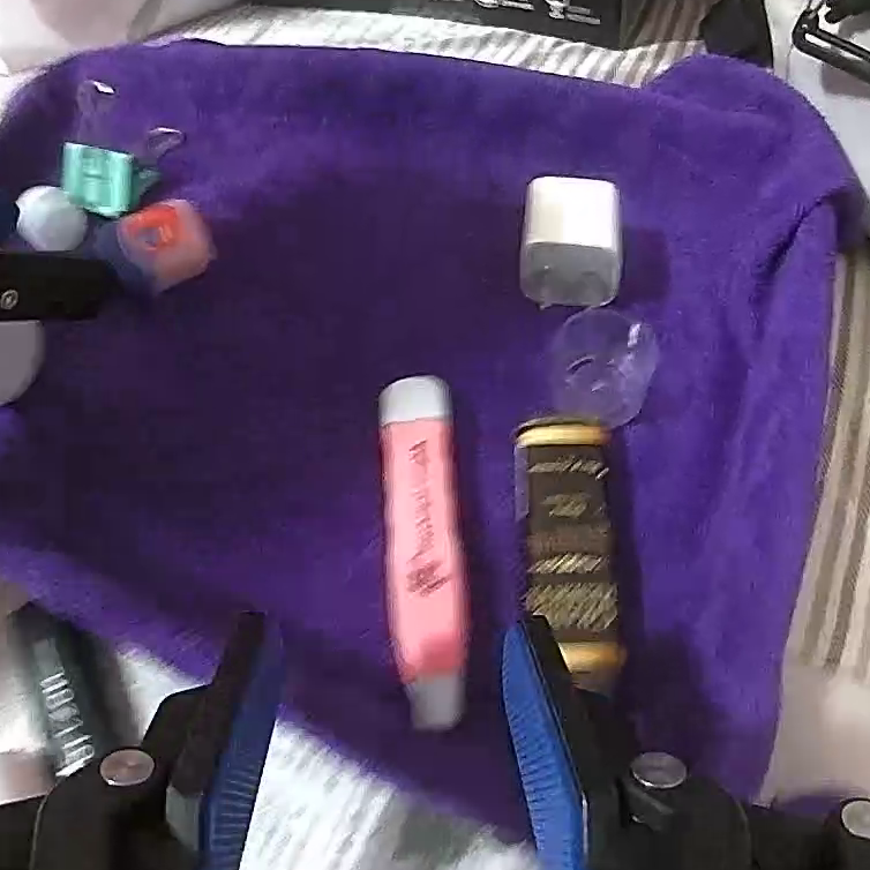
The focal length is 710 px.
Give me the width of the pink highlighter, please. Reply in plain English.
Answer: 1.7 centimeters or so.
